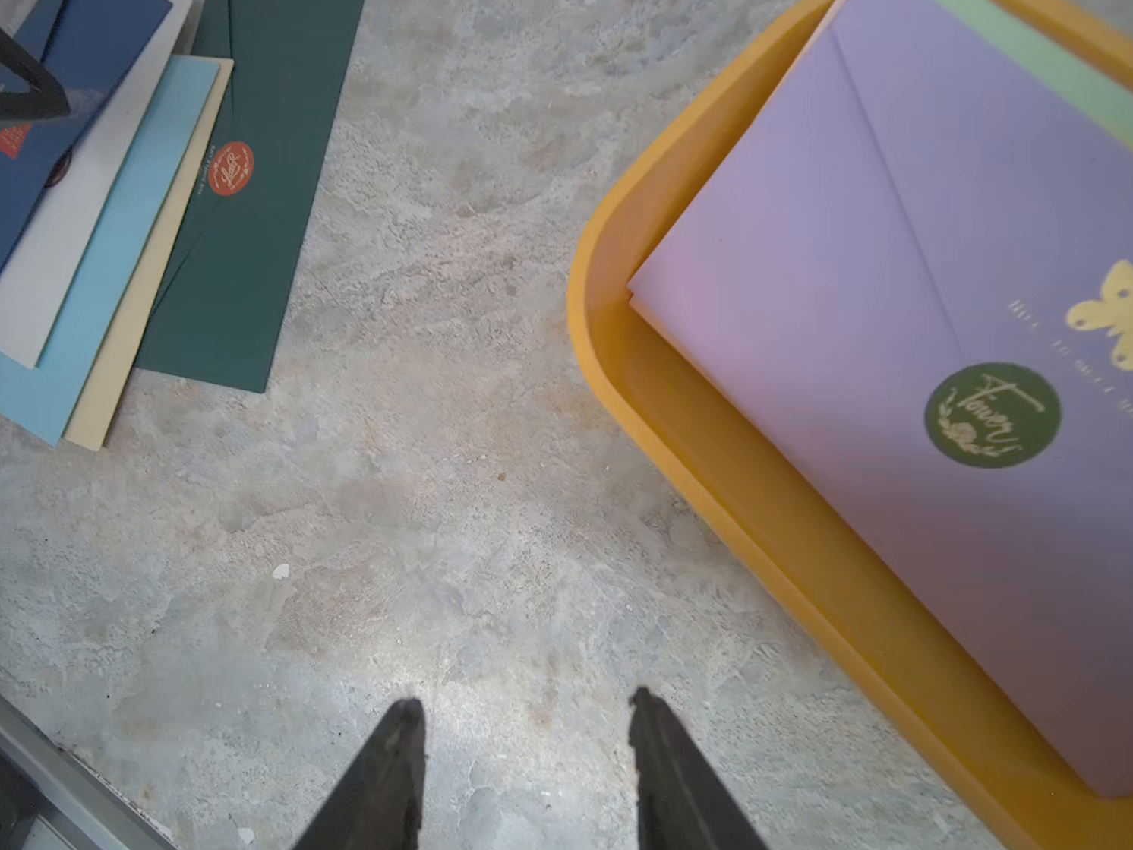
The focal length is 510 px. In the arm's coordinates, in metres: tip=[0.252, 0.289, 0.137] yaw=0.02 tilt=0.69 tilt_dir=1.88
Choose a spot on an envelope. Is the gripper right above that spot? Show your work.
Envelope: at (968, 308)
Spot straight below the gripper: (596, 618)
Offset right in the image ≈ 0.114 m
Offset up in the image ≈ 0.090 m
Image right, in the arm's axes = (cos(yaw), sin(yaw)) = (cos(0.02), sin(0.02)) = (1.000, 0.020)
Image up, in the arm's axes = (-sin(yaw), cos(yaw)) = (-0.020, 1.000)
Move = offset right · image right + offset up · image up = 0.114 · (1.000, 0.020) + 0.090 · (-0.020, 1.000) = (0.112, 0.092) m
Goal = tip + move = (0.252, 0.289) + (0.112, 0.092) = (0.364, 0.381) m
Length of the move = √(0.112² + 0.092²) = 0.145 m
Lined up (within 0.02 m)? 0.145 ≥ 0.02, so no
